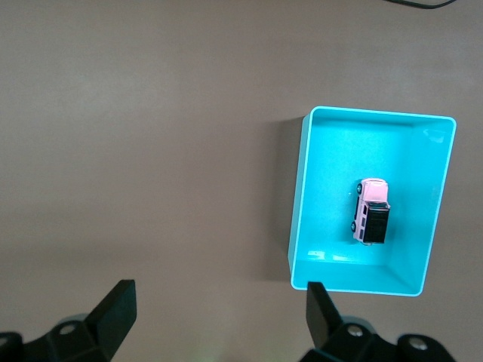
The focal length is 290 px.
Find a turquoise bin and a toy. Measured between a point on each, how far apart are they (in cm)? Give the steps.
Turquoise bin: at (349, 145), depth ≈ 55.7 cm
Toy: at (370, 224), depth ≈ 53.7 cm
Difference in the image plane ≈ 15.2 cm
Depth difference = 55.7 - 53.7 = 2.0 cm
Distance = √(difference in the image plane² + depth difference²) = √(15.2² + 2.0²) = 15.3 cm
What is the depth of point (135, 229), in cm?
57.9
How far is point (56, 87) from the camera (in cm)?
53.2
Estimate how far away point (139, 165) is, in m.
0.558
